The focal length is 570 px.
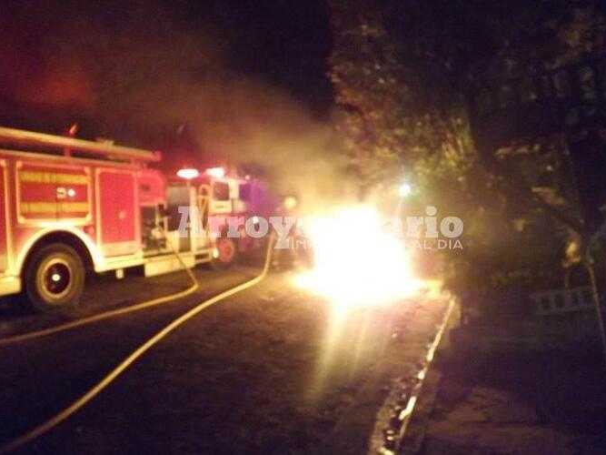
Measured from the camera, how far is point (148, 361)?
19.0ft

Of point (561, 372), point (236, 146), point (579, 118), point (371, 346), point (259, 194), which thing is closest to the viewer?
point (579, 118)

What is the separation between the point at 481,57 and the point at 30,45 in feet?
38.0

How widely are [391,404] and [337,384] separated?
2.08 ft

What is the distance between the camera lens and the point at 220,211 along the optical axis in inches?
478

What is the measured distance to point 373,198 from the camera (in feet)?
37.8

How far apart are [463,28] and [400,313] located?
3.83 meters

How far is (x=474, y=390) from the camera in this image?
4.80 metres

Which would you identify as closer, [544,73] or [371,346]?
[544,73]

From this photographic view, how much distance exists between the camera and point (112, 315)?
25.1 feet

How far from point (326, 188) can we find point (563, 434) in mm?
17224

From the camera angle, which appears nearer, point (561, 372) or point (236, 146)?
point (561, 372)

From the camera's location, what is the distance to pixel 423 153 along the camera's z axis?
688 cm

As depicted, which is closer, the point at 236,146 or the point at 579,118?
the point at 579,118

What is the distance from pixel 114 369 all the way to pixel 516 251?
438cm

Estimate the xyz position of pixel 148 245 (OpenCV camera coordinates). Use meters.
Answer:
(-2.69, 0.31, 10.08)

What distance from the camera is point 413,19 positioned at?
5.96 meters

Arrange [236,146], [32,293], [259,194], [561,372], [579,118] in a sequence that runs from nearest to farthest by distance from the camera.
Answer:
[579,118]
[561,372]
[32,293]
[259,194]
[236,146]

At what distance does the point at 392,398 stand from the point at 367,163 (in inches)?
189

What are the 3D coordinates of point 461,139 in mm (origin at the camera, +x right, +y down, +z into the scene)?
(1680, -931, 6057)

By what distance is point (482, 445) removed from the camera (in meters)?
3.82

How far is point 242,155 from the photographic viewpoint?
1881 cm

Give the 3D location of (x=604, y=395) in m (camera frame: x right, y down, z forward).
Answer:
(2.37, 1.32, 4.45)
